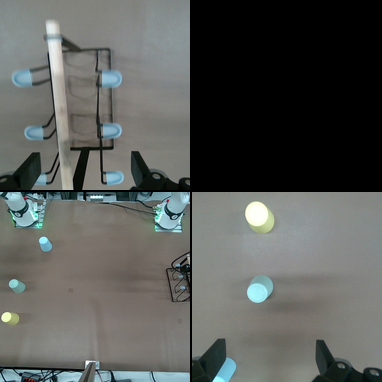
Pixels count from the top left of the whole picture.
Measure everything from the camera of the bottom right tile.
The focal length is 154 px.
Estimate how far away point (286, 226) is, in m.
0.449
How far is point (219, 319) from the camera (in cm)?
52.0
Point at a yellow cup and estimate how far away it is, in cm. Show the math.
Pixel: (259, 217)
Edges: (250, 226), (268, 208)
Apparent size = sqrt((268 - 250)^2 + (226 - 208)^2) = 25 px
Real size ≈ 6.3 cm
Distance = focal length * real size / apparent size = 154 * 6.3 / 25 = 38.8 cm
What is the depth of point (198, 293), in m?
0.500
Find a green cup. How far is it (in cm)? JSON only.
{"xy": [260, 289], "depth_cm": 40.9}
